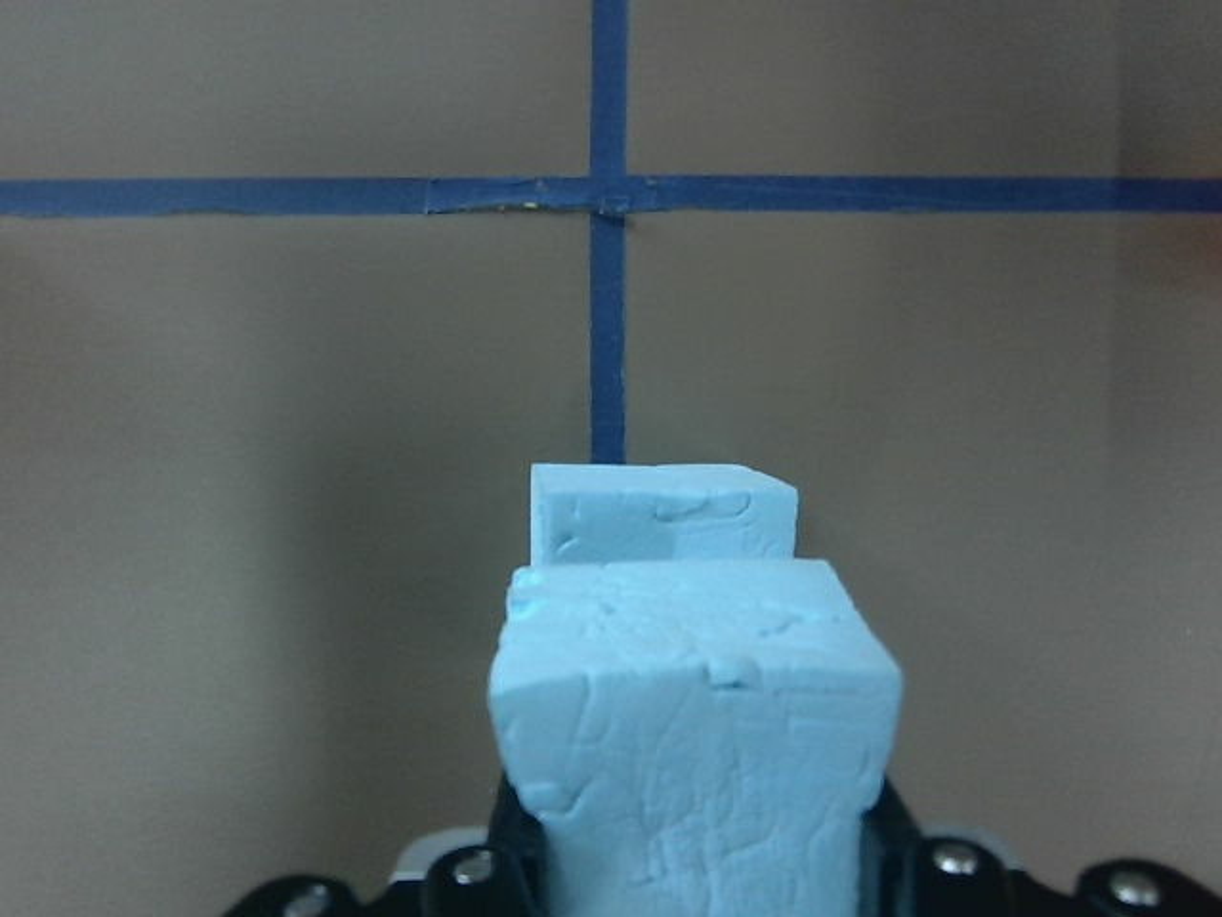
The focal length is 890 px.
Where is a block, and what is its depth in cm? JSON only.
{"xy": [596, 514], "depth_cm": 19.7}
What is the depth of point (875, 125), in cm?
25.3
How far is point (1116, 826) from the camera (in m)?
0.281
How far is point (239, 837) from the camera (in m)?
0.259
